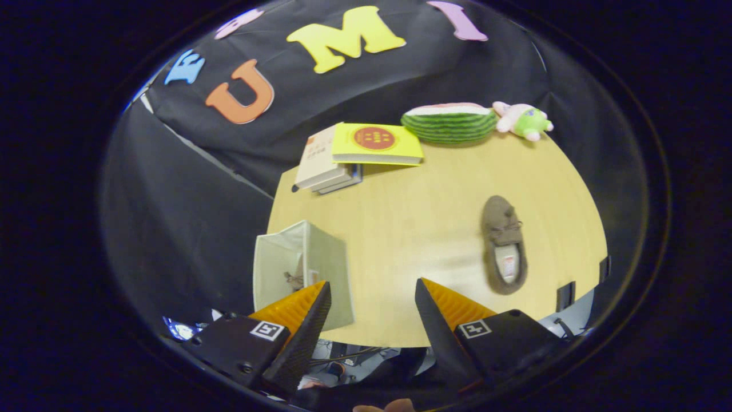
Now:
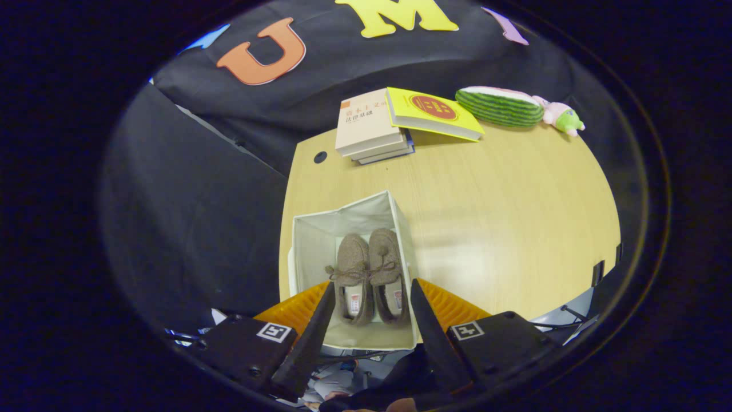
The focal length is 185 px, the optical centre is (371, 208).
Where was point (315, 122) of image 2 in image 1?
[295, 154]
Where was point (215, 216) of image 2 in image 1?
[218, 232]
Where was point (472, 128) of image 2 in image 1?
[408, 154]
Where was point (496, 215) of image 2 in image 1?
[424, 237]
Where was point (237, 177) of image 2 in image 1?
[236, 201]
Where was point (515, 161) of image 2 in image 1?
[459, 180]
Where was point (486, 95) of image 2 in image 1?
[422, 117]
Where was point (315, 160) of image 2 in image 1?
[292, 189]
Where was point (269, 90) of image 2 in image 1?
[253, 127]
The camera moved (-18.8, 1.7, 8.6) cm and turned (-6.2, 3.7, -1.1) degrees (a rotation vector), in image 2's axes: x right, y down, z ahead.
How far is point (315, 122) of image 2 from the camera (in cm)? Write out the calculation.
Match in image 1: (295, 154)
Lens distortion: too large to triangulate
Depth by eye: about 66.7 cm
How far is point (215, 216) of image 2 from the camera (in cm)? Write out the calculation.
Match in image 1: (218, 232)
Lens distortion: too large to triangulate
Depth by eye: about 63.1 cm
